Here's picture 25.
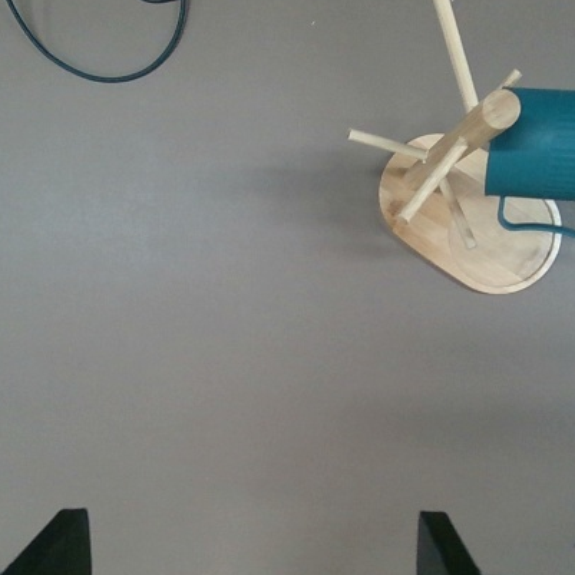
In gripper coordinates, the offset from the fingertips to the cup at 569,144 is 20.4cm to the right, 17.4cm up and 23.2cm forward.
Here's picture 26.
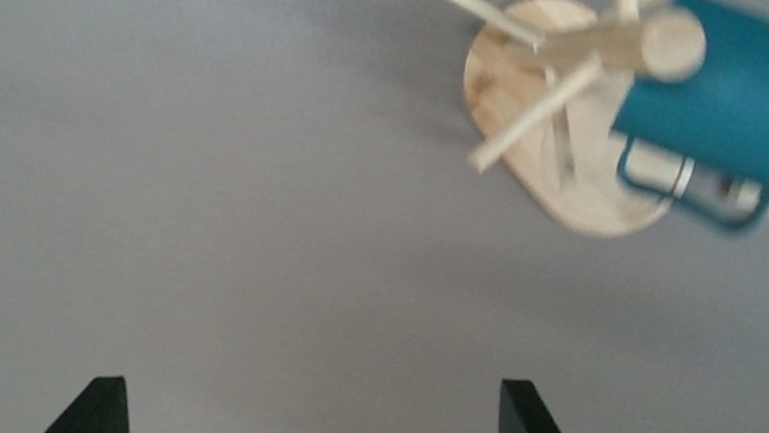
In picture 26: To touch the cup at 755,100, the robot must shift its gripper 18.6cm to the right, 8.6cm up and 11.8cm forward.
